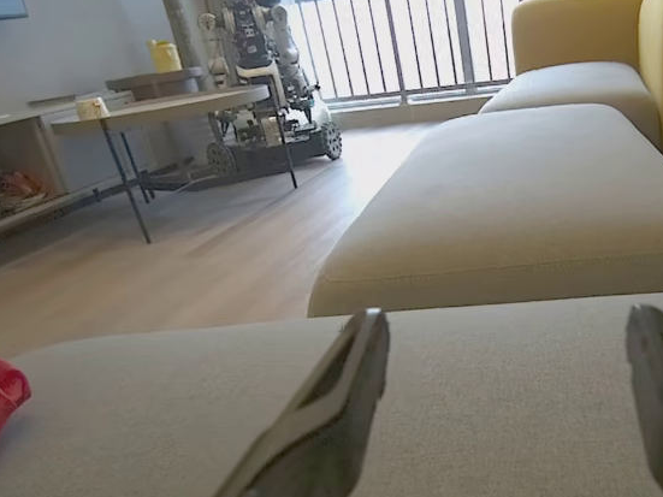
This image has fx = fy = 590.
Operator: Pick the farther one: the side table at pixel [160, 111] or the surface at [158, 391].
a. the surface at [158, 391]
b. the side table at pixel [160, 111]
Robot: b
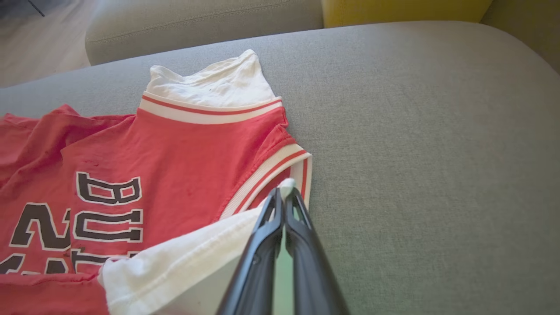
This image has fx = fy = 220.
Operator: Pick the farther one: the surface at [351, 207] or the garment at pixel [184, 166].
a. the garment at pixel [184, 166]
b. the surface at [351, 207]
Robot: a
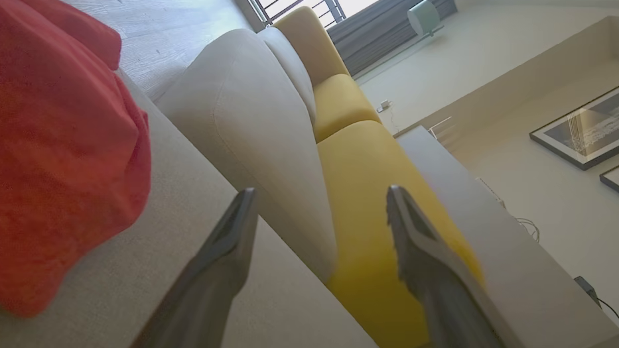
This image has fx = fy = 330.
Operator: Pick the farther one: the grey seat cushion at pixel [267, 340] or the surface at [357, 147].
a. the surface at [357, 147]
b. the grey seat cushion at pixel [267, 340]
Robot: a
